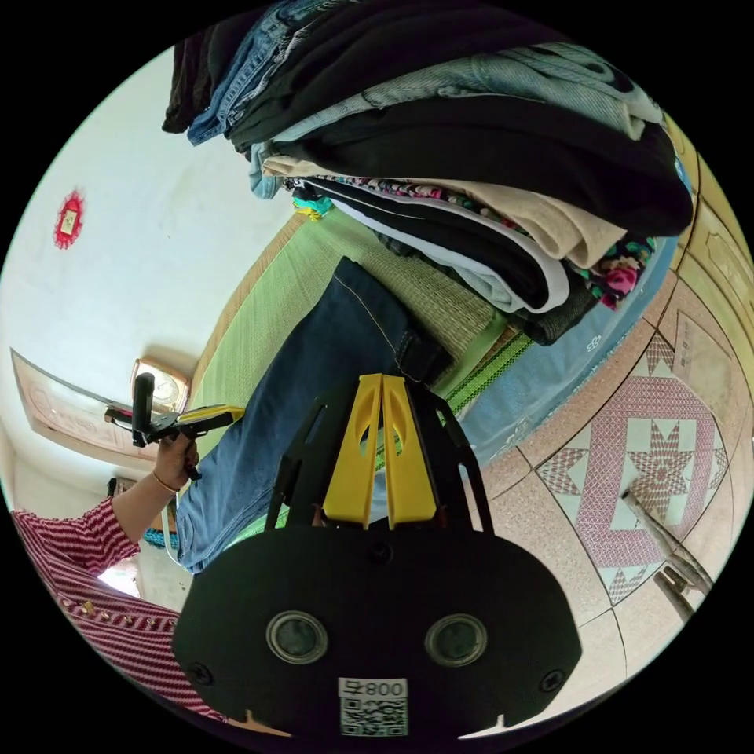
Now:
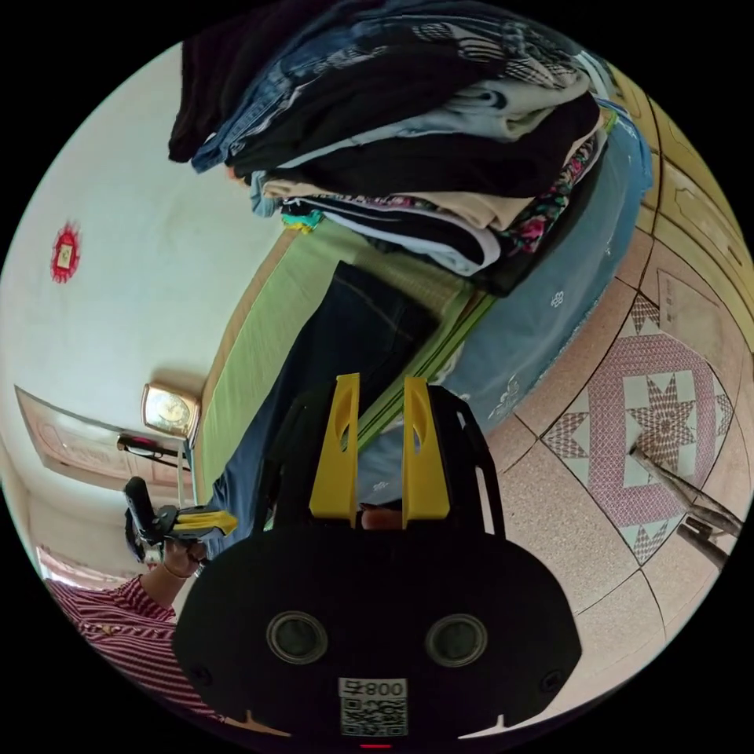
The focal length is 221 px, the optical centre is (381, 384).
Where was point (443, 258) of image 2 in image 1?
[474, 279]
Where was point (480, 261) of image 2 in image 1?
[537, 301]
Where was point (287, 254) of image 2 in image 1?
[293, 239]
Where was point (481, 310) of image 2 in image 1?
[511, 353]
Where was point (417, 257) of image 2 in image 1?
[437, 268]
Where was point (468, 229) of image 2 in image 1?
[532, 253]
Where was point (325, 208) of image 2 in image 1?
[331, 193]
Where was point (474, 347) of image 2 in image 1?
[493, 396]
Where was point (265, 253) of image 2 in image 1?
[271, 235]
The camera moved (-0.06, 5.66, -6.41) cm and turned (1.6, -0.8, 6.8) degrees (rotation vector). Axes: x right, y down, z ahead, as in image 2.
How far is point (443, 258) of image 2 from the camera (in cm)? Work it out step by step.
Same point in image 1: (474, 279)
Lens distortion: too large to triangulate
Estimated depth ≈ 25.1 cm
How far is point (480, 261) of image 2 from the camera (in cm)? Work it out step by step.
Same point in image 1: (537, 301)
Lens distortion: too large to triangulate
Estimated depth ≈ 18.2 cm
